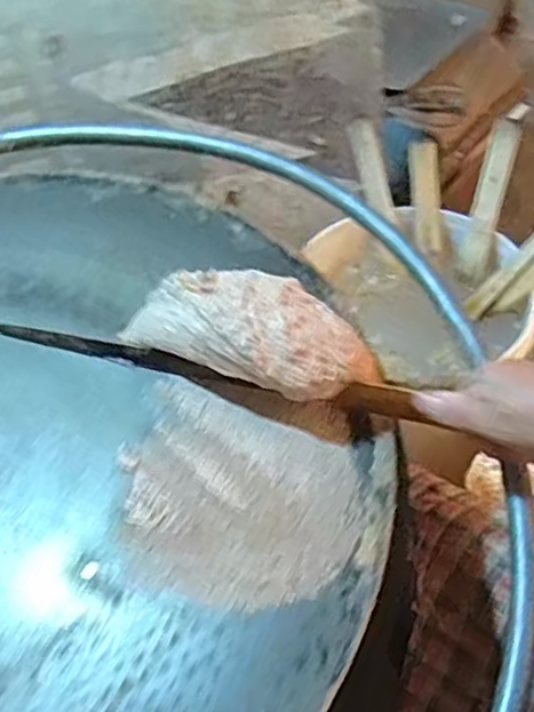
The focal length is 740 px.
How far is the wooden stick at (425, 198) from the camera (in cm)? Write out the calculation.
Endpoints: (422, 140), (431, 257)
True size: about 14.3 cm
Apparent size = sqrt((431 - 422)^2 + (257 - 140)^2) = 117 px
Depth = focal length * true size / apparent size = 740 * 14.3 / 117 = 90.4 cm
